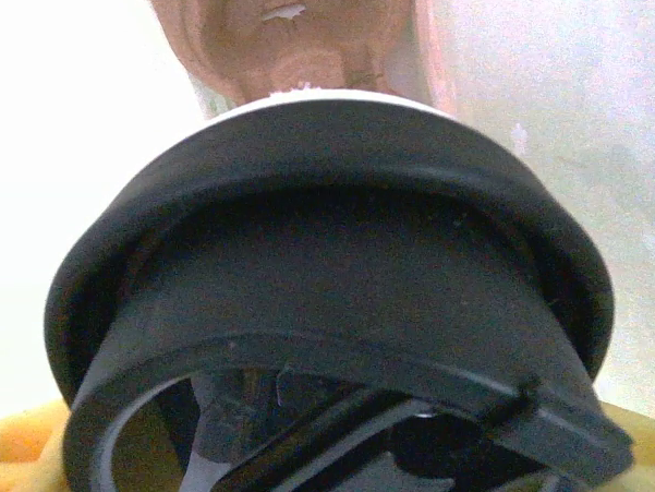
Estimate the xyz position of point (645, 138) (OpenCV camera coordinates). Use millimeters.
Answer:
(189, -64, 253)

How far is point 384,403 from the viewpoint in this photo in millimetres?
60

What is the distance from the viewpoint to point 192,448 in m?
0.081

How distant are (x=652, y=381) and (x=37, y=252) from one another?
1.542ft

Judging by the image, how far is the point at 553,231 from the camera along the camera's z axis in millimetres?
66

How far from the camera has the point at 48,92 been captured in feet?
0.767

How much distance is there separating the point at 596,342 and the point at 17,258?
324 mm

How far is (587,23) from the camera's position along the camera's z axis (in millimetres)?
223

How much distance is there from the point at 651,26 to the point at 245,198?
0.841 feet

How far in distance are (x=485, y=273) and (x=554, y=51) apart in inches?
8.80

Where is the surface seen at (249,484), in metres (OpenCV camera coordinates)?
(-0.013, 0.040, 0.071)

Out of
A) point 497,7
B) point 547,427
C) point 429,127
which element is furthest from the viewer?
point 497,7

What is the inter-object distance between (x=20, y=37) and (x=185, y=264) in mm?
240

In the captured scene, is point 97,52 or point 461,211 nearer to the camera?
point 461,211

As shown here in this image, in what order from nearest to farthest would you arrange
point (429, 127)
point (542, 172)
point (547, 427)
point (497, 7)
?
point (547, 427), point (429, 127), point (497, 7), point (542, 172)

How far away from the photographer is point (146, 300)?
0.198ft

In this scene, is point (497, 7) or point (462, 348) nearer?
point (462, 348)

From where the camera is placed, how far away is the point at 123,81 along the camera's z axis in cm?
23.2

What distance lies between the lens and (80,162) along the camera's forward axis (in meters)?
0.252

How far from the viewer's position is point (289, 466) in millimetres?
70

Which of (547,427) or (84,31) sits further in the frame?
(84,31)

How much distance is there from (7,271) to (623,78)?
0.397 metres

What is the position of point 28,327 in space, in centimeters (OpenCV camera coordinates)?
(-21.6, 5.9, 30.5)
